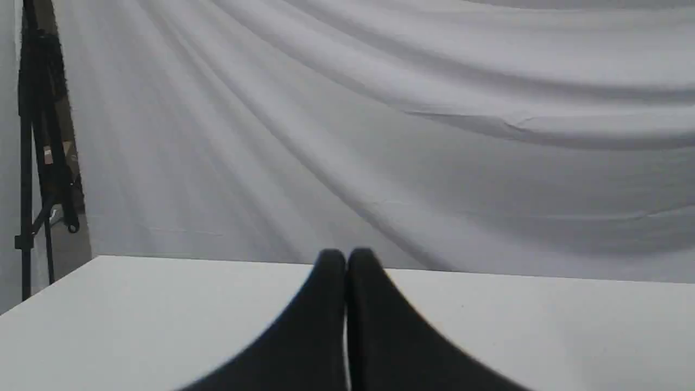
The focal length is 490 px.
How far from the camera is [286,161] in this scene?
1153 millimetres

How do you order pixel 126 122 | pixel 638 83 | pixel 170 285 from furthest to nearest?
pixel 126 122
pixel 638 83
pixel 170 285

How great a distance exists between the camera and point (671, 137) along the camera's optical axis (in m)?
0.979

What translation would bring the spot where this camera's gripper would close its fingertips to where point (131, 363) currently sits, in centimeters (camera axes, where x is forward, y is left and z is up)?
(38.8, 21.9, -17.4)

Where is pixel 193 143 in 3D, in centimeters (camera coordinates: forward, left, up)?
(116.0, 35.1, 5.5)

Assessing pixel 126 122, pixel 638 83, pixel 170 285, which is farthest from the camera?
pixel 126 122

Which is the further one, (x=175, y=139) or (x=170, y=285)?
(x=175, y=139)

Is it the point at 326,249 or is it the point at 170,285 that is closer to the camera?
the point at 170,285

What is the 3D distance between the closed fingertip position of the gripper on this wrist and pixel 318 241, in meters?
1.079

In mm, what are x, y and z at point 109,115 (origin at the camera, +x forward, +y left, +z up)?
(1160, 546, 120)

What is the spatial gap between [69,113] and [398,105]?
79.9cm

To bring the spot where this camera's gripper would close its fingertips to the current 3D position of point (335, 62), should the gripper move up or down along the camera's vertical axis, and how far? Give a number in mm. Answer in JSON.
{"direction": "up", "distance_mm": 258}

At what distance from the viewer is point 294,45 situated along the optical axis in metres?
1.077

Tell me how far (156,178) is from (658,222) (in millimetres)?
1142

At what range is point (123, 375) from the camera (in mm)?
491

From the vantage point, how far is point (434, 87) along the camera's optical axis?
104.4 cm

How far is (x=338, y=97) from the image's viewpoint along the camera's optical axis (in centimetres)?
109.4

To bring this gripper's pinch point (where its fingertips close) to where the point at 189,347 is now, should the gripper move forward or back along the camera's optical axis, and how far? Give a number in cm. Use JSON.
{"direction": "forward", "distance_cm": 41.2}

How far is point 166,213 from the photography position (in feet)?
3.928

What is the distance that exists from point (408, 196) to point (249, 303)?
0.588 metres

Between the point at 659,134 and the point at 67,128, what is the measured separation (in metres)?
1.341

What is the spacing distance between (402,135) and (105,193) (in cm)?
73.1

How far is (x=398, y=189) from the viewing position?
113.2 cm

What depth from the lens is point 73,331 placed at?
1.875 ft

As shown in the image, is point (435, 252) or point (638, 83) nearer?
point (638, 83)

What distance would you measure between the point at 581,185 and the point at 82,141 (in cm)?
114.2

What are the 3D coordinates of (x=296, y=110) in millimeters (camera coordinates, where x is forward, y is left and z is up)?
(1120, 104, 130)
